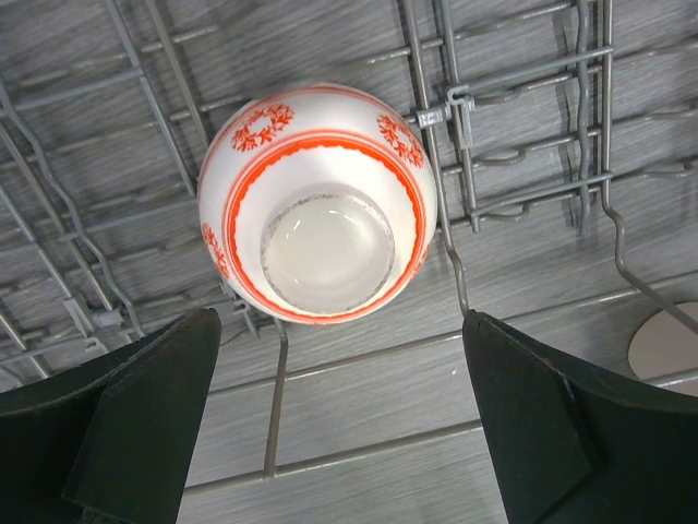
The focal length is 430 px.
| depth at the bowl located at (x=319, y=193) | 146 millimetres. |
| gripper lateral delta to the bowl | Left: 7 millimetres. |
